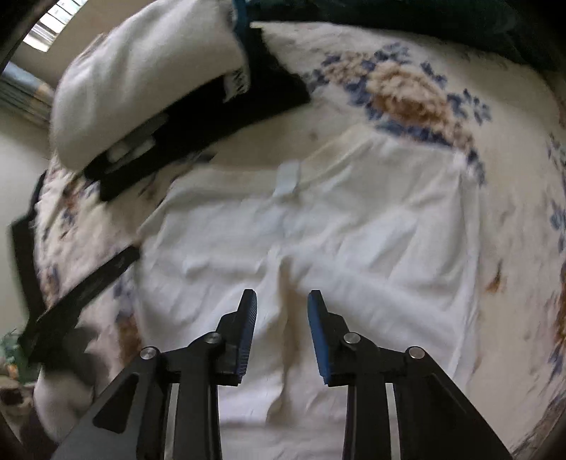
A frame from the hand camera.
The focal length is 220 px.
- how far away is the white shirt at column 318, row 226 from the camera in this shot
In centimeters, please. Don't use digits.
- Nineteen centimetres
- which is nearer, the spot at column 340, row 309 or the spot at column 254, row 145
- The spot at column 340, row 309
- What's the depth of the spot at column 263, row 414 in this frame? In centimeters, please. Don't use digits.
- Fifteen centimetres
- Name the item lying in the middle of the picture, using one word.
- Shirt
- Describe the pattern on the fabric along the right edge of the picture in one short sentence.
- It has a floral pattern in blue and tan on a cream background.
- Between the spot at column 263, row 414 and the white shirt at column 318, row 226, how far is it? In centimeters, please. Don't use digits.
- Eighteen centimetres
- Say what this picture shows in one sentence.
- Black gripper fingers reach over a white shirt laid on a floral bed cover, with a white and black cushion-like item at the upper left.
